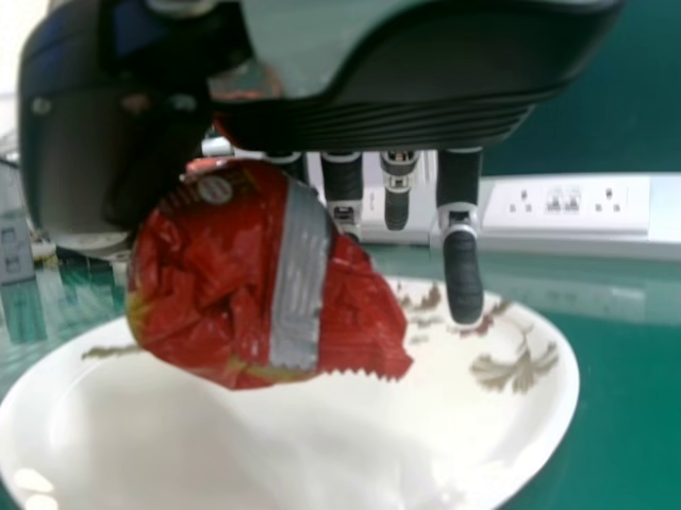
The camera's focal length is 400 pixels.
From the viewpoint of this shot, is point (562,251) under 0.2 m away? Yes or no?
no

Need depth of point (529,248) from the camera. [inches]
18.3

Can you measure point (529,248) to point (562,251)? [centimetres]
4.1

